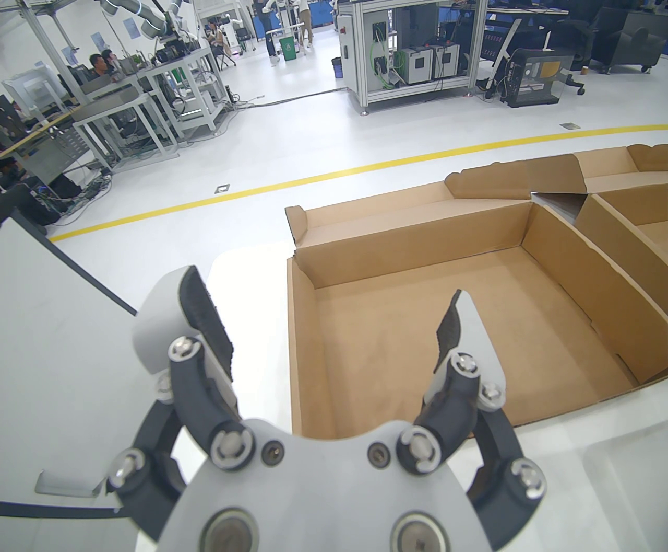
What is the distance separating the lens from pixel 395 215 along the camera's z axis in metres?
0.42

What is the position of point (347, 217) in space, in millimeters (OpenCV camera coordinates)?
(45, -129, 516)

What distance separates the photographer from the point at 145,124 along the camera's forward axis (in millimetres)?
2826

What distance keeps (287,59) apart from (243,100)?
202.3 centimetres

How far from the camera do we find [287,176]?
84.28 inches

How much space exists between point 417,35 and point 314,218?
349.6 centimetres

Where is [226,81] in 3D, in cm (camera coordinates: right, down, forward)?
(-187.3, -372.0, 451.7)

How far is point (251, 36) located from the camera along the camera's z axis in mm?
5310

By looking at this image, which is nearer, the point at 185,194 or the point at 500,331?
the point at 500,331

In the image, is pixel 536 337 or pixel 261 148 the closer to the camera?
pixel 536 337

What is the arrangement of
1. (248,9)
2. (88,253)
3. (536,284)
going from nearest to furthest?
1. (536,284)
2. (88,253)
3. (248,9)

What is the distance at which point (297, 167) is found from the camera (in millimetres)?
2210

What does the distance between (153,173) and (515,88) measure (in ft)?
12.81

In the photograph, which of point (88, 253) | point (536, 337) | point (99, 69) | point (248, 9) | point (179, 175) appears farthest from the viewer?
point (248, 9)

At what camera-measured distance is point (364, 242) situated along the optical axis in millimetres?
318

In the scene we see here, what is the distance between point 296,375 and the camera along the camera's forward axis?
20.5 cm

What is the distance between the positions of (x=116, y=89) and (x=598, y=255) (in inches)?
183.79

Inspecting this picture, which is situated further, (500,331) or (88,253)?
(88,253)

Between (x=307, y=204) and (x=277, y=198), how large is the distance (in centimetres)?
29.0

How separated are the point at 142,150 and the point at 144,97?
2.706 feet

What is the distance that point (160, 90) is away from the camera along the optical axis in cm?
288.5

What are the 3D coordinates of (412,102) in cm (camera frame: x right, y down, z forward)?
(97.8, -200.3, 275.2)

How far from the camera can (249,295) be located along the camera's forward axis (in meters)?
0.38
